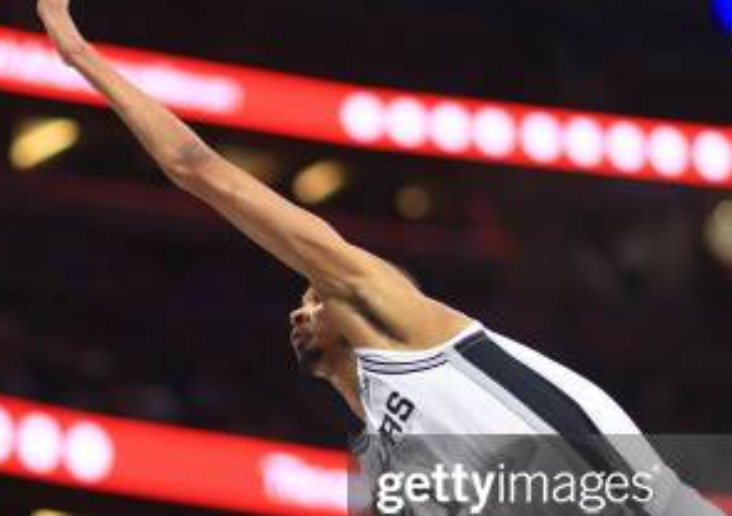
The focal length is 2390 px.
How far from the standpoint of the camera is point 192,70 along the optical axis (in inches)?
1017

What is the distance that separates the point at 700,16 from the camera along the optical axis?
95.4 feet

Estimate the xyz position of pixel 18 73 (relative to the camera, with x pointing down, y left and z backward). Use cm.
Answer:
(-192, 361, -2475)

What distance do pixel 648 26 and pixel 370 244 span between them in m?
4.19

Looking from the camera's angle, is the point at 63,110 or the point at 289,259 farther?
the point at 63,110

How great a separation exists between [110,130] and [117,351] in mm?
2647

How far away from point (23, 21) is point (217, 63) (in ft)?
9.63

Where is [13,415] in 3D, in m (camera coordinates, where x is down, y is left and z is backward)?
(1.57, 3.51, -23.68)

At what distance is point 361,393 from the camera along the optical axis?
5821 mm

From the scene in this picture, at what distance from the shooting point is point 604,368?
94.3 feet

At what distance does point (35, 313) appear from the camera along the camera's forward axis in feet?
89.8

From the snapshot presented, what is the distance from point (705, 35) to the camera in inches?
1135

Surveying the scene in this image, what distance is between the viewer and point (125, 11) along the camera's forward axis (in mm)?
27211

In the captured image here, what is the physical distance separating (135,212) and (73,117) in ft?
4.41

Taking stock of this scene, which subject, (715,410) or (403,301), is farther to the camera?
(715,410)

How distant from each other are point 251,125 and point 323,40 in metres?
2.29

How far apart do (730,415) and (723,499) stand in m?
22.8

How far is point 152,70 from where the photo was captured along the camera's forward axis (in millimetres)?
25353

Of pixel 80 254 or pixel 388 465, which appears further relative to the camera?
pixel 80 254

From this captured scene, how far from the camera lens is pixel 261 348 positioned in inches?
1130

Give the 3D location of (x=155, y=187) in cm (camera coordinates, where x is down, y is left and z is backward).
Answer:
(-84, 251, -2842)
